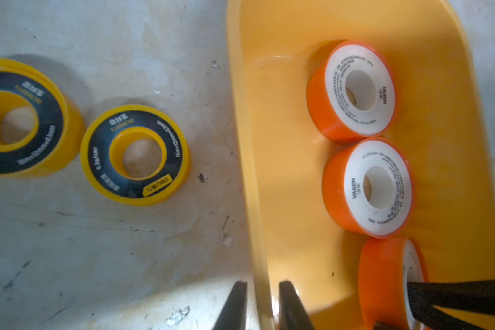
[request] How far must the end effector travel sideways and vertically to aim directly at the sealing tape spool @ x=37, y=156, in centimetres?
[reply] left: 11.9 cm, then up: 5.1 cm
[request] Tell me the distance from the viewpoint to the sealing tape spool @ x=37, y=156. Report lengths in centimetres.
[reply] 10.2 cm
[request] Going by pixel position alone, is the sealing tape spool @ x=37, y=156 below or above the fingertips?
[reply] above
